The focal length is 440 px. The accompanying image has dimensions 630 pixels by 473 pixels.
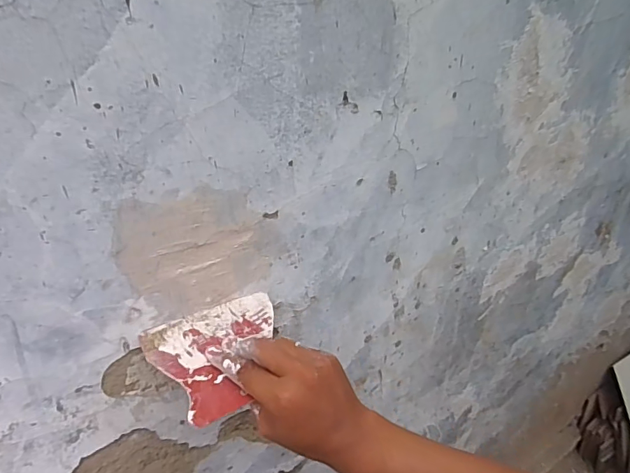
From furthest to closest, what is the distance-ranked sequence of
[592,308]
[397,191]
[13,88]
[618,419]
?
[618,419]
[592,308]
[397,191]
[13,88]

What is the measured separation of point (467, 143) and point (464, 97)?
6.3 centimetres

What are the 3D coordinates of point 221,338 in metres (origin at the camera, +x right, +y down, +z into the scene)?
(-0.087, 0.096, 0.429)

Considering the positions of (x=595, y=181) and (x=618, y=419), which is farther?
(x=618, y=419)

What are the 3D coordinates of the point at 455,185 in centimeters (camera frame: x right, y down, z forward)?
(18.3, -6.6, 56.6)

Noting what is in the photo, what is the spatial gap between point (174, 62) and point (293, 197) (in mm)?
160

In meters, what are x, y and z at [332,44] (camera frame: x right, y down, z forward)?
(0.016, -0.166, 0.386)

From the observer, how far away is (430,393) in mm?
803

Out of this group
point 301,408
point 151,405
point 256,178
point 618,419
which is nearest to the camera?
point 301,408

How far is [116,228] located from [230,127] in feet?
0.396

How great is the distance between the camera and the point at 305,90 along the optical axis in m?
0.391

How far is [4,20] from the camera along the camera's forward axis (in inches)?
10.74

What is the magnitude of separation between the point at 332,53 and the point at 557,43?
34.6cm

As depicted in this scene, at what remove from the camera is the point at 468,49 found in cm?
46.9

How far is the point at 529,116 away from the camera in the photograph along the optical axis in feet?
1.912

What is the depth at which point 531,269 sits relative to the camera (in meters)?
0.807

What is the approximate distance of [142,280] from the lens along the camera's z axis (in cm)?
39.3

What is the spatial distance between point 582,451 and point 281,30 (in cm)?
192.1

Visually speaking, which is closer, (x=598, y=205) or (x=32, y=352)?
(x=32, y=352)

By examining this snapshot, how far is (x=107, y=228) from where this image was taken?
0.359 meters

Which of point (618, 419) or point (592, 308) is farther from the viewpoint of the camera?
point (618, 419)

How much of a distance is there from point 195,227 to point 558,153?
58.1 centimetres

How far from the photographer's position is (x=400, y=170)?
0.497 meters
